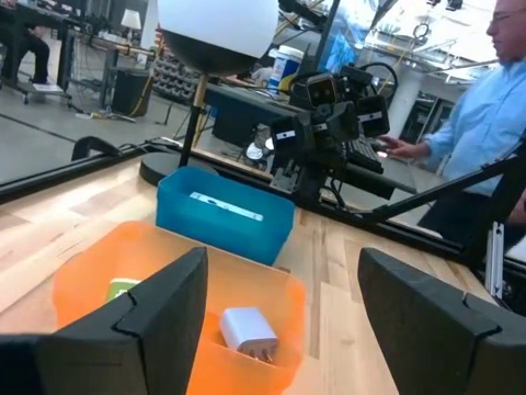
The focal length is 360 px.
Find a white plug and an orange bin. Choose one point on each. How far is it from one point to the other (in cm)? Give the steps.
White plug: pixel (246, 329), depth ≈ 29.9 cm
Orange bin: pixel (138, 247), depth ≈ 34.6 cm
Offset across the image ≈ 12.3 cm
Depth offset = 34.6 − 29.9 = 4.7 cm
Total distance = √(offset across the image² + depth offset²) = √(12.3² + 4.7²) = 13.2 cm
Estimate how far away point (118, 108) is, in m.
3.550
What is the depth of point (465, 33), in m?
3.215
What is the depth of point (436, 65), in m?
3.336
